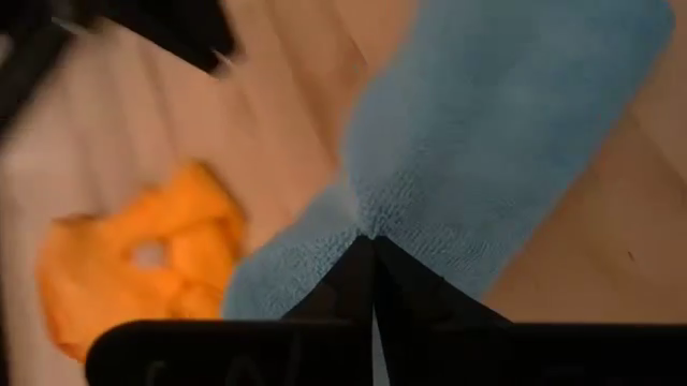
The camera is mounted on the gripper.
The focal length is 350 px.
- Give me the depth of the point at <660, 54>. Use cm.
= 15.0
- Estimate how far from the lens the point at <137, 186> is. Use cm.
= 32.2
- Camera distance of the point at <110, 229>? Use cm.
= 31.3
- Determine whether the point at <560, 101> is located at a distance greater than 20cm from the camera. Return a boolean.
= False
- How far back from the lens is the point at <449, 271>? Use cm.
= 14.7
